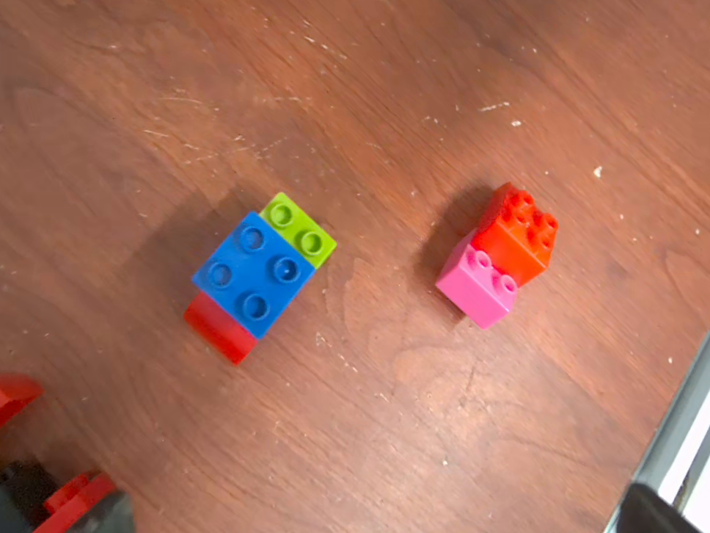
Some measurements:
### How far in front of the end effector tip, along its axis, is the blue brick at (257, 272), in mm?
About 87 millimeters along the axis.

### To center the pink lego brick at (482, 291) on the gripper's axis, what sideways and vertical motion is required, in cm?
Shift 4.6 centimeters right and 4.1 centimeters down.

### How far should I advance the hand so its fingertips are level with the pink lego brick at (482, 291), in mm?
126 millimeters from the fingertips.

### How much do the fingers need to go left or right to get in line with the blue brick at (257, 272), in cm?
Close to 4.4 centimeters left.

